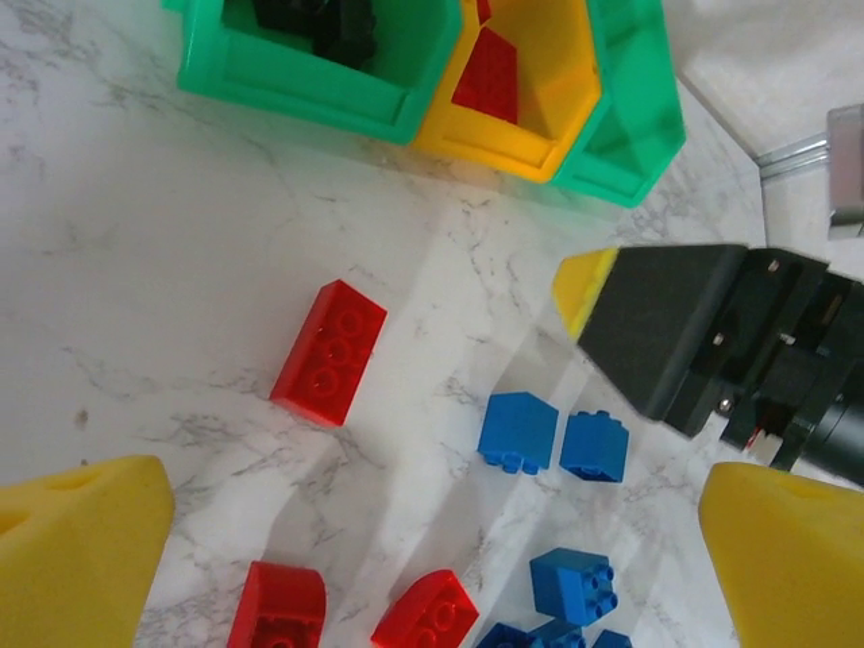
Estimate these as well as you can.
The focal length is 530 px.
### If someone dragged the red lego at <321, 371> to the orange-yellow bin at <547, 30>, would that drag bring the object closer to the camera or farther from it?
farther

### Is the red lego at <321, 371> more than 5.9 centimetres in width? Yes or no?
no

### If the blue brick at <517, 435> were picked up and set down at the red lego at <321, 371>, which way would it have moved across the image: left or right?
left

### To reach the orange-yellow bin at <547, 30>, does the red lego at <321, 371> need to go left or right, judging by the image?
right

### vertically in the picture, does the orange-yellow bin at <547, 30> go down or up to reach the blue brick at <517, 435>?
down

### The orange-yellow bin at <547, 30> remains still. In the picture, must the red lego at <321, 371> travel down or up to get to it?
up

